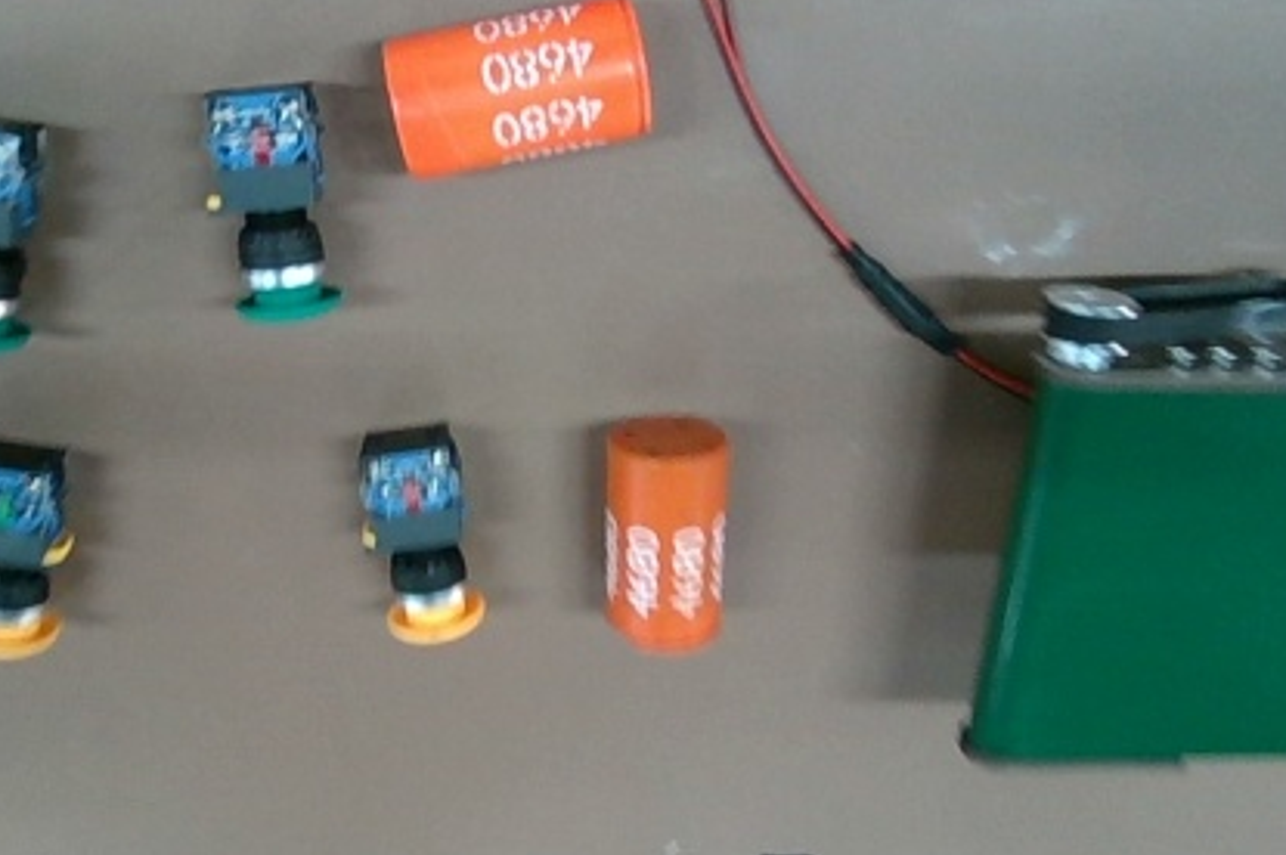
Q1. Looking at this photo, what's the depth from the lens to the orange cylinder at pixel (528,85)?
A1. Looks like 37.3 cm.

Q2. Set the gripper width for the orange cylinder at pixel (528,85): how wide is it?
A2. It measures about 4.4 cm.

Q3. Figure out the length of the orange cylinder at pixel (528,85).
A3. That's around 8.1 cm.

